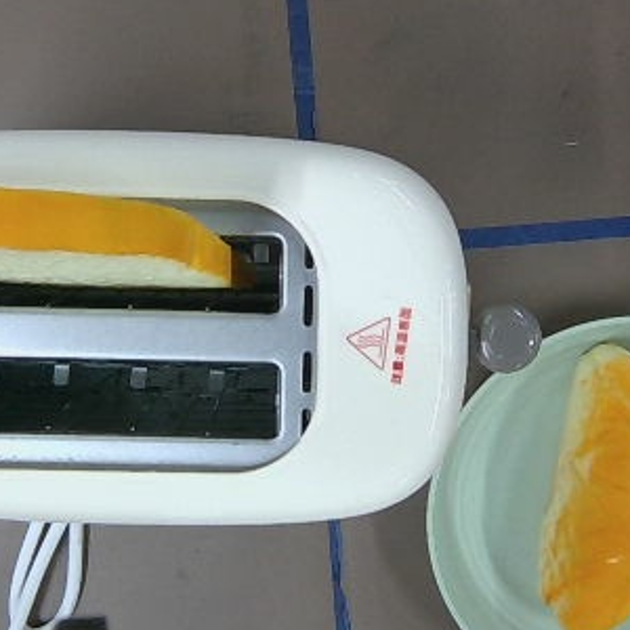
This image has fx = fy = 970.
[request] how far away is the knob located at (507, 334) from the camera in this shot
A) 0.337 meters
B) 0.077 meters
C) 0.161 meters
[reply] A) 0.337 meters
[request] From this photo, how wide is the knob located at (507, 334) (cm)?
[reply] 2.3 centimeters
